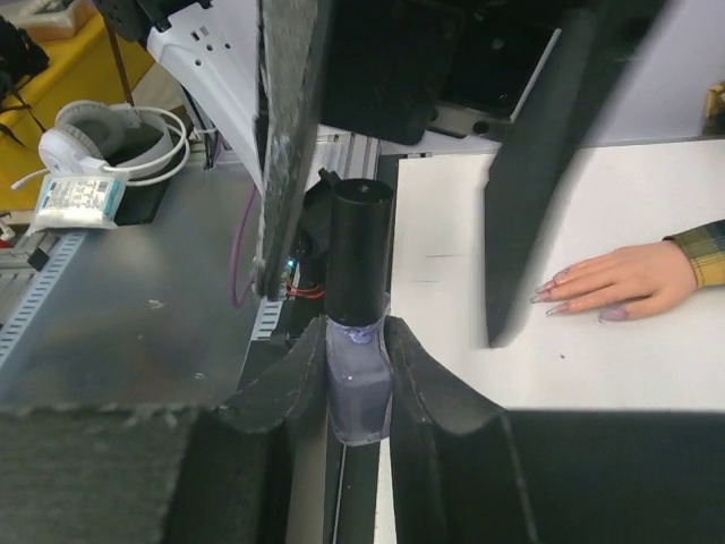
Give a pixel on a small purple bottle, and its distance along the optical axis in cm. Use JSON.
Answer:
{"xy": [360, 391], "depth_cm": 11.0}

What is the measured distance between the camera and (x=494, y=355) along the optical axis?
0.479 metres

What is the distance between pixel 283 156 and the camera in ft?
0.328

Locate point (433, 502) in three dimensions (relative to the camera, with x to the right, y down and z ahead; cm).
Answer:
(1.0, 3.3, 6.5)

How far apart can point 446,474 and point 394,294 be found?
494 millimetres

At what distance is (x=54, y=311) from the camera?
615 millimetres

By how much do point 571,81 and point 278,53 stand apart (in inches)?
2.86

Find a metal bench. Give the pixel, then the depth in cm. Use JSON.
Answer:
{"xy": [136, 306], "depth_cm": 59.6}

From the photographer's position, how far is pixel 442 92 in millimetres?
153

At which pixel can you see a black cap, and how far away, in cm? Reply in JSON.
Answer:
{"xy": [359, 244], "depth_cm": 10.0}

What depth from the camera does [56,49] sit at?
2078mm

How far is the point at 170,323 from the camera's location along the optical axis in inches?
22.40

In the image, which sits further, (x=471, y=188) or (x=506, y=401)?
(x=471, y=188)

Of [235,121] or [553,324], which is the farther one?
[553,324]

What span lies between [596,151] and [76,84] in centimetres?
230.8

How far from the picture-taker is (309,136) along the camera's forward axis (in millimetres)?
103

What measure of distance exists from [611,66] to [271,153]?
0.272 ft

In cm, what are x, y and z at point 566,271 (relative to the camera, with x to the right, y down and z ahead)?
(23.9, -0.7, 51.9)

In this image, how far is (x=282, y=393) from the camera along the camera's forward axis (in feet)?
0.277

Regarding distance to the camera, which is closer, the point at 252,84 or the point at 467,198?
the point at 252,84
